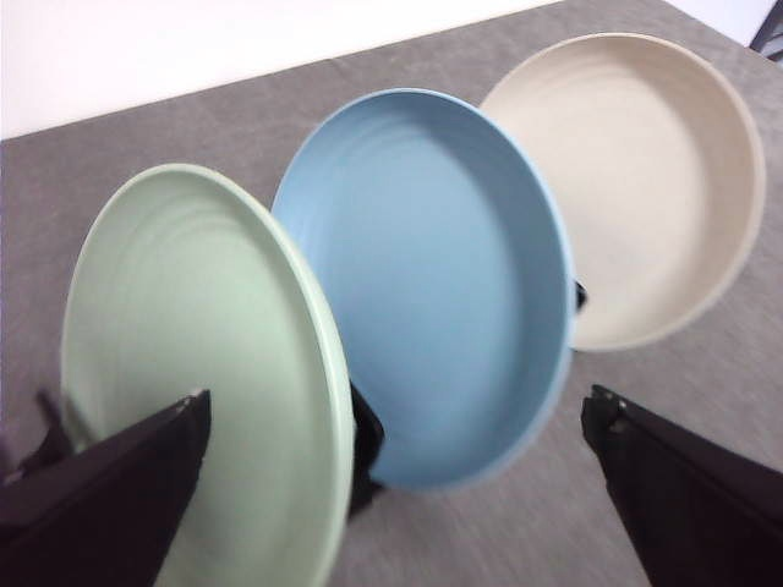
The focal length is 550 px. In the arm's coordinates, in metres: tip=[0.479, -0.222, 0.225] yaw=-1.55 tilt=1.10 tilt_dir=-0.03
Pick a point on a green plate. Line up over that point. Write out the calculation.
Green plate: pixel (195, 355)
Where the gripper would land: below the image
Error right in the image ~ -0.084 m
Error up in the image ~ 0.082 m
Image right, in the arm's axes = (cos(yaw), sin(yaw)) = (cos(-1.55), sin(-1.55)) = (0.021, -1.000)
Image up, in the arm's axes = (-sin(yaw), cos(yaw)) = (1.000, 0.021)
Move = error right * image right + error up * image up = -0.084 * (0.021, -1.000) + 0.082 * (1.000, 0.021) = (0.080, 0.086) m
Target = tip + move = (0.479, -0.222) + (0.080, 0.086) = (0.559, -0.136) m
Distance to move = sqrt(0.080**2 + 0.086**2) = 0.117 m
Lined up to begin with (within 0.02 m)? 0.117 >= 0.02, so no
